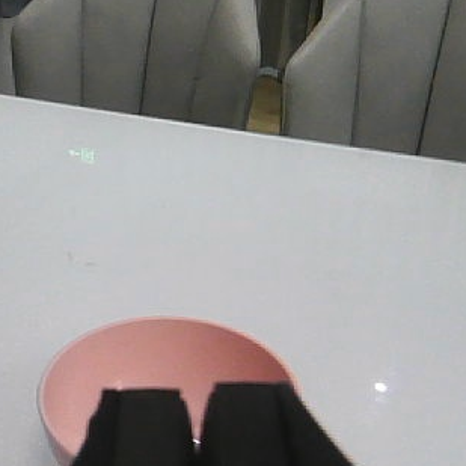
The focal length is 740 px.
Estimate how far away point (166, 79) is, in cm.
142.7
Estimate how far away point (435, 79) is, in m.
1.279
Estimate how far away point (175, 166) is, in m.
0.831
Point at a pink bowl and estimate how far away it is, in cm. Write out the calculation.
Pixel: (175, 353)
Edges: (40, 406), (274, 354)
Size in pixels = sqrt((274 - 40)**2 + (406 - 354)**2) = 240 px
Physical size ~ 13.1 cm
Distance from the camera = focal length * physical size / size in pixels = 740 * 13.1 / 240 = 40.4 cm
